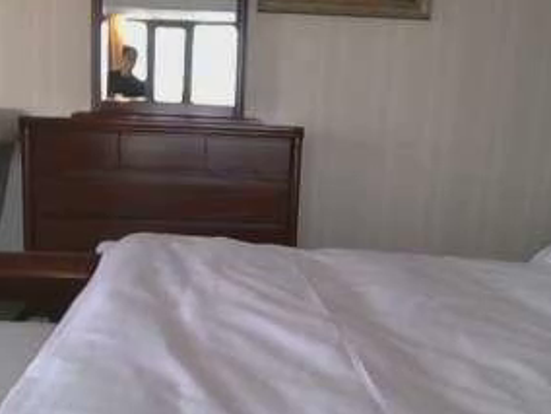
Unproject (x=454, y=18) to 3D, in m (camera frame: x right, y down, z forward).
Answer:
(0.841, -0.873, 3.762)

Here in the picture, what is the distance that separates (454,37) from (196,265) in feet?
8.739

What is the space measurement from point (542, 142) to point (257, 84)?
1.429 metres

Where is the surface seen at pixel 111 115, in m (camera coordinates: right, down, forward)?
(-0.737, -0.403, 3.481)

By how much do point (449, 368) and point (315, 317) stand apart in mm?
225

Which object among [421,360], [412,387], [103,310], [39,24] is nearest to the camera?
[412,387]

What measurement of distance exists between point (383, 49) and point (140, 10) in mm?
1141

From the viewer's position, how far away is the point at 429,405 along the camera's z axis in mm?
797

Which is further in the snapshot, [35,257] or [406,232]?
[406,232]

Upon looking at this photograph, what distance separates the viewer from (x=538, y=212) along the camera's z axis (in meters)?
3.902

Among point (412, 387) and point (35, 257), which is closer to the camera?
point (412, 387)

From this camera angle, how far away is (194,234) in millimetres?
3258

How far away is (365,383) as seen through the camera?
84.3cm

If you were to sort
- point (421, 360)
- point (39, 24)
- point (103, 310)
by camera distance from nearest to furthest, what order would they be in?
point (421, 360) → point (103, 310) → point (39, 24)

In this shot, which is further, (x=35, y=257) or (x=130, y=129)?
(x=130, y=129)

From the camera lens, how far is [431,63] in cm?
377.3

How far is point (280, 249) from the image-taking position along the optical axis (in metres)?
1.703

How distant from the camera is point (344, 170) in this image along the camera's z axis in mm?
3788

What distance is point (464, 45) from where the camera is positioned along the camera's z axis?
377.9cm

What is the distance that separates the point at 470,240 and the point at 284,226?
1.110 meters

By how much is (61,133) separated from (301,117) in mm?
1165

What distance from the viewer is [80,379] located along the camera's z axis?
82.6cm

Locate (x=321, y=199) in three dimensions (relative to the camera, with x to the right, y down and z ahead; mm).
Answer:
(221, -30, 3792)
